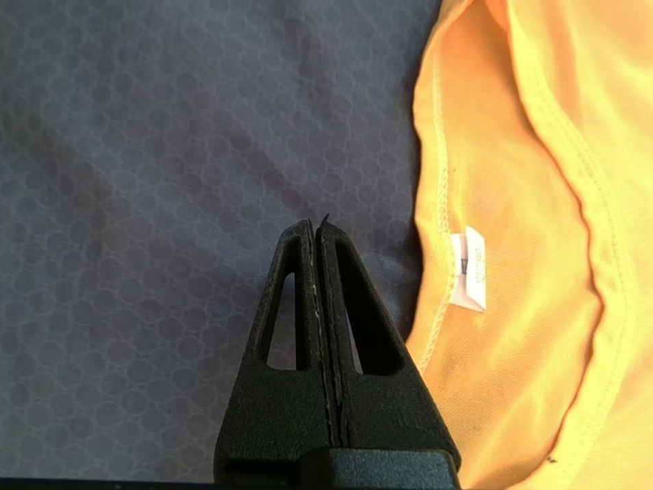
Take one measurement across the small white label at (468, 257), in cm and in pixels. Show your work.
Real span ≈ 2.7 cm
Opposite edges: (468, 226), (468, 307)
Span in the image = 307 − 226 = 81 px
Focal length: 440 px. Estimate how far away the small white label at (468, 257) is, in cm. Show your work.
Distance from the camera = focal length × real span / span in the image = 440 × 2.7 / 81 = 14.7 cm
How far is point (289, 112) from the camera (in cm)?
15.2
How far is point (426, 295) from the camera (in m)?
0.142
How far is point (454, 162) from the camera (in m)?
0.155
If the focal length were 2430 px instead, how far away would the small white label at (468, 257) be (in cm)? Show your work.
Distance from the camera = focal length × real span / span in the image = 2430 × 2.7 / 81 = 81.0 cm
